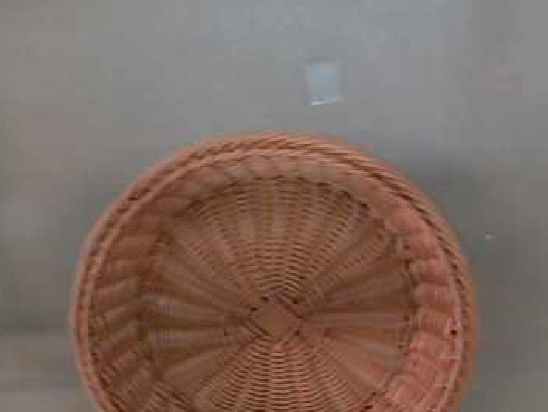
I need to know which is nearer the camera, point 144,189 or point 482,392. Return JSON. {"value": "point 144,189"}
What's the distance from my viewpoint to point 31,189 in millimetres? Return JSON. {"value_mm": 489}
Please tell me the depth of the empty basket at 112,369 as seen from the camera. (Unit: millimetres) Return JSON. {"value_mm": 465}
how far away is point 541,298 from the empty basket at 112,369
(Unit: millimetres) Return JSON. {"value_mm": 347}
